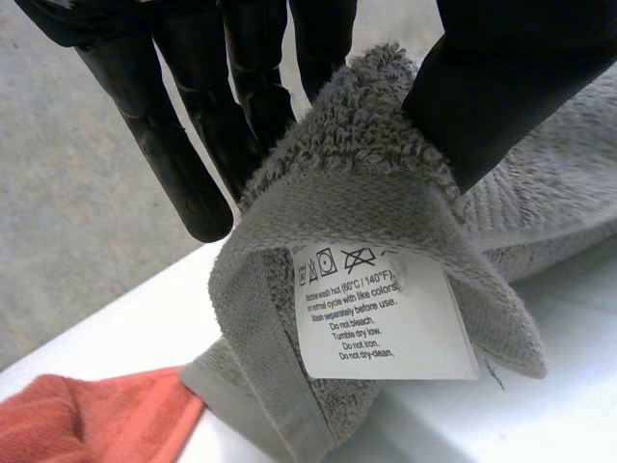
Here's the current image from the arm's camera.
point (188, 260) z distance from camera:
0.625 m
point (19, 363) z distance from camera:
0.549 m
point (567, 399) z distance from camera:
0.174 m
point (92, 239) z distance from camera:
0.584 m
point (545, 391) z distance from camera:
0.182 m
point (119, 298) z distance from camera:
0.610 m
